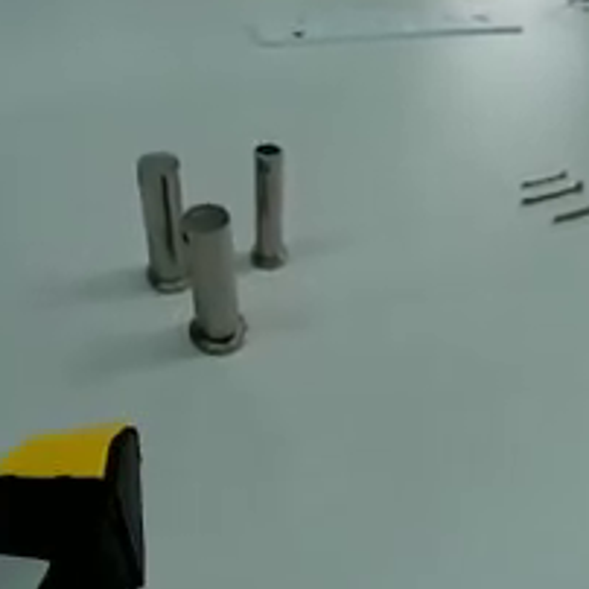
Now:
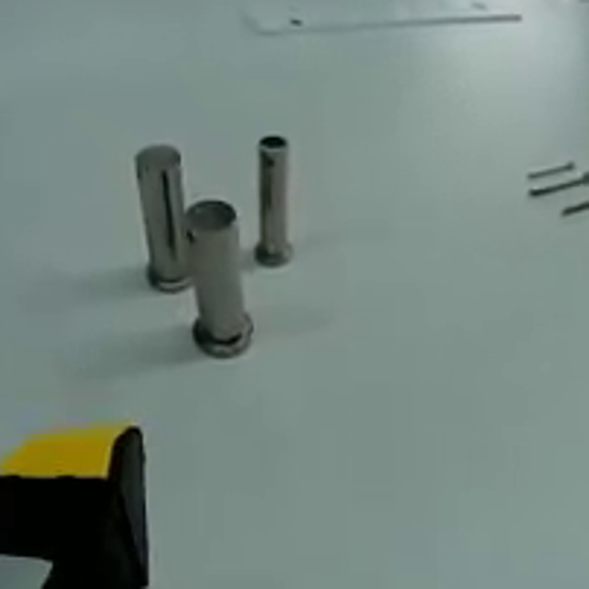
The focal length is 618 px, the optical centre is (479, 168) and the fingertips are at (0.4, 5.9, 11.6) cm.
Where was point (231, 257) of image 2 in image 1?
[225, 259]
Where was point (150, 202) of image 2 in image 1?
[150, 207]
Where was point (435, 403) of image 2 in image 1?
[424, 402]
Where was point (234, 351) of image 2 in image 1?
[229, 349]
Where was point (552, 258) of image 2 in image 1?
[549, 264]
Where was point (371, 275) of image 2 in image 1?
[365, 279]
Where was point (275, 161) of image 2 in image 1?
[271, 168]
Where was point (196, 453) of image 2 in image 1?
[193, 450]
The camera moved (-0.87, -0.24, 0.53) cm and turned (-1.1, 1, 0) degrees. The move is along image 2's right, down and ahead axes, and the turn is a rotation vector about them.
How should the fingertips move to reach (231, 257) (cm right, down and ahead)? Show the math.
In image 1: (225, 259)
Lens distortion: too large to triangulate
Estimated depth ~ 21.2 cm
Right of the camera ~ -9.1 cm
Down from the camera ~ 3.3 cm
From the fingertips = (right, down, depth) - fingertips = (-9.1, 3.3, 21.2) - (0.4, 5.9, 11.6) = (-9.5, -2.6, 9.6) cm
Would closing now pinch that exact spot? no
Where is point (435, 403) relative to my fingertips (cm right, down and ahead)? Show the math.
In image 1: (424, 402)
Lens distortion: significant, but it mostly cancels in the depth
Without the rotation = (424, 402) rotated by (1.1, -1, 0) degrees = (414, 389)
Shift in x = 414 - 435 = -21 px
Pixels from centre = 414 - 479 = -65 px
Depth = (focal length * move right - pixels from centre * move ahead) / shift = (618 * (-0.87) - (-65) * 0.53) / (-21) = (-537.66 - (-34.45)) / (-21) = -503.21 / (-21) = 24.0 cm
Right of the camera ~ -1.8 cm
Down from the camera ~ 9.7 cm
From the fingertips = (right, down, depth) - fingertips = (-1.8, 9.7, 24.0) - (0.4, 5.9, 11.6) = (-2.2, 3.8, 12.4) cm
Would closing now pinch that exact spot? no
